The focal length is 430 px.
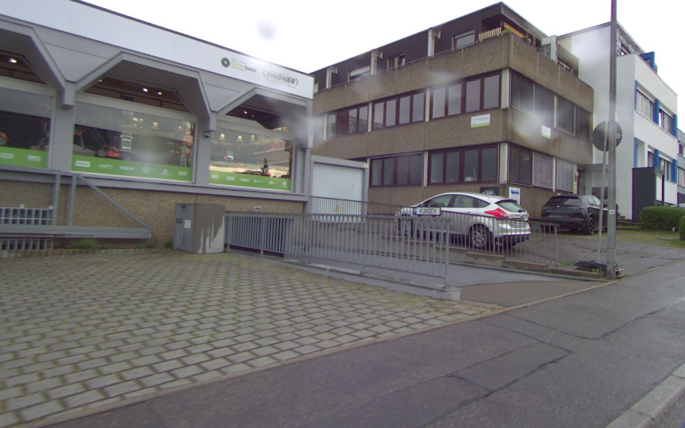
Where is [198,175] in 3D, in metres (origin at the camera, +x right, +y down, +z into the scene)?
(-4.37, -1.12, 13.33)

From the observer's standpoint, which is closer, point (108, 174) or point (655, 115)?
point (108, 174)

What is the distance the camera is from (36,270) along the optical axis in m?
8.30

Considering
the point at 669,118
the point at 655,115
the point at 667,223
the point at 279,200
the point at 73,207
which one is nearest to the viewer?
the point at 73,207

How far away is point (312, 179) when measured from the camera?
16.0 meters

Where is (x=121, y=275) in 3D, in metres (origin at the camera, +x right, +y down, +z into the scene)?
(-3.89, 1.04, 7.90)

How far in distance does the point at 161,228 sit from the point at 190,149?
273cm

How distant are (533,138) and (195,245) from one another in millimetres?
15922

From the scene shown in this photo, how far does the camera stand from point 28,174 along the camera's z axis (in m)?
10.6

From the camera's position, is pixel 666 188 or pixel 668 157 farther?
pixel 668 157

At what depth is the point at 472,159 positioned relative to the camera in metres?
24.1

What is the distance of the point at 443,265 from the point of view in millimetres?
10601

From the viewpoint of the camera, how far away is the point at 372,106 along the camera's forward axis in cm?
2527

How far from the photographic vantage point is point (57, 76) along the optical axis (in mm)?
10390

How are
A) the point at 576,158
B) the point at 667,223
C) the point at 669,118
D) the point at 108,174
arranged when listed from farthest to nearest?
the point at 669,118 > the point at 576,158 > the point at 667,223 > the point at 108,174

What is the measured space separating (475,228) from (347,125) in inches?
697

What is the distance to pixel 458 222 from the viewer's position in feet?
39.3

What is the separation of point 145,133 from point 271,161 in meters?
4.88

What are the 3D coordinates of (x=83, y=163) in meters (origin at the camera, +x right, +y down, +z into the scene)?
(-6.79, -1.28, 11.64)

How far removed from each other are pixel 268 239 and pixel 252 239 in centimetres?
72

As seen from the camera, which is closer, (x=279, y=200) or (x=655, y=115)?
(x=279, y=200)

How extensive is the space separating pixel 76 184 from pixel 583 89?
964 inches

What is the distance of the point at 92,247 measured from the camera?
11.2 metres
